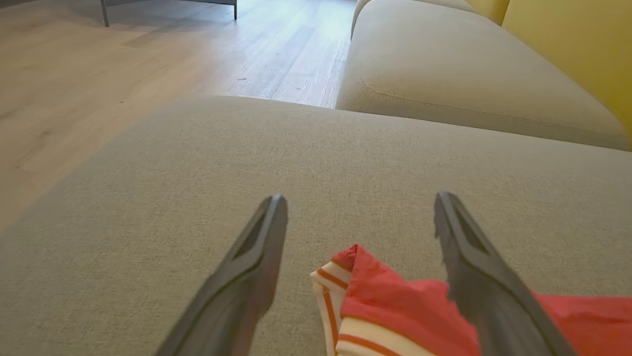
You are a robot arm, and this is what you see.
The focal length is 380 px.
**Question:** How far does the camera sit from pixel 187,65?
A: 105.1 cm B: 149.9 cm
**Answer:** B

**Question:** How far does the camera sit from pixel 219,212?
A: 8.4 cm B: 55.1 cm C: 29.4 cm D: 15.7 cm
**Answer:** C

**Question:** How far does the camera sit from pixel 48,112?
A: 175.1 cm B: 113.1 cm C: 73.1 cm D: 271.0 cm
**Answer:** B

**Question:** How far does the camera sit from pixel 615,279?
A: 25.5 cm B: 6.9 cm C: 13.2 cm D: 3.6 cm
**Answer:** A

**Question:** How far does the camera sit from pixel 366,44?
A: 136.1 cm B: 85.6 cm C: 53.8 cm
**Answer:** B

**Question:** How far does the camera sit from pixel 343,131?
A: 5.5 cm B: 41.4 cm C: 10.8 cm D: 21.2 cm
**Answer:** B

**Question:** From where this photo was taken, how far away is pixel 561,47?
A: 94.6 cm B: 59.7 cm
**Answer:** A

